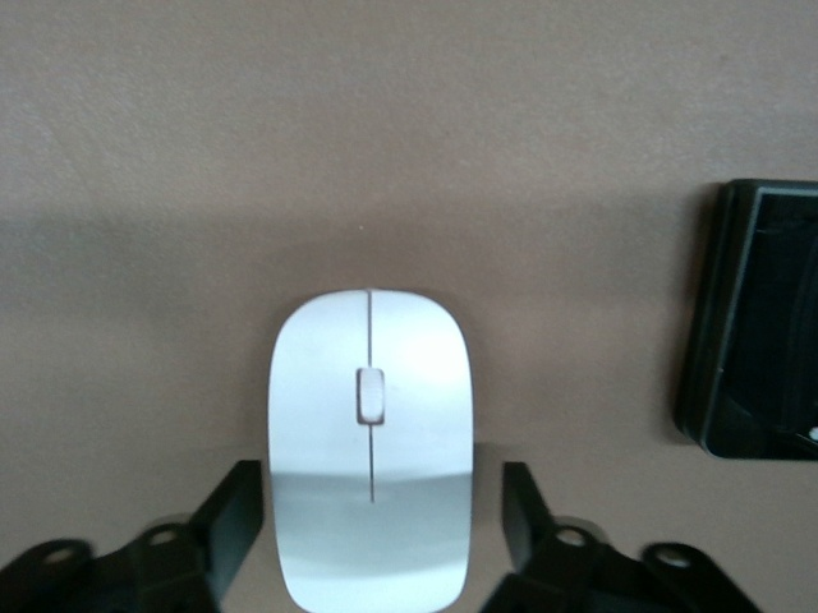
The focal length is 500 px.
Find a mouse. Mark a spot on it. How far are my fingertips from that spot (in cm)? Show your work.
Where the fingertips would meet: pixel (381, 499), depth ~ 16.4 cm
Mouse: pixel (371, 424), depth ~ 13.0 cm
Forward = object depth - fingertip depth = 13.0 - 16.4 = -3.4 cm
Right of the fingertips ~ -0.1 cm
Down from the fingertips ~ -3.3 cm
Total distance = sqrt(forward**2 + right**2 + down**2) = sqrt((-3.4)**2 + (-0.1)**2 + (-3.3)**2) = 4.7 cm
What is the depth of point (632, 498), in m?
0.163
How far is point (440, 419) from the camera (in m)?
0.130
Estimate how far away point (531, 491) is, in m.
0.136
